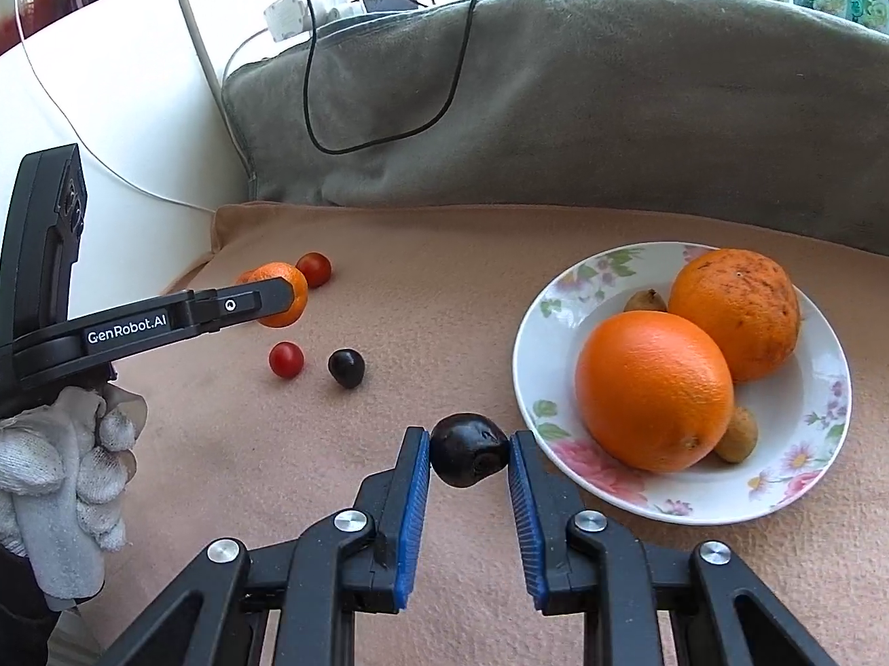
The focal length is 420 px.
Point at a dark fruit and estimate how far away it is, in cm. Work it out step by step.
Pixel: (470, 447)
Opposite edges: (450, 415), (484, 477)
Span in the image = √((484 - 450)² + (477 - 415)²) = 71 px
Real span ≈ 2.0 cm
Depth = focal length · real span / span in the image = 420 · 2.0 / 71 = 11.8 cm
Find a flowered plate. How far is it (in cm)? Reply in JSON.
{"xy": [799, 408], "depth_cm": 15.3}
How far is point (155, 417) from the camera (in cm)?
27.0
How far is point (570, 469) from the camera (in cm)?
15.2
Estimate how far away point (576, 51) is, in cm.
21.6
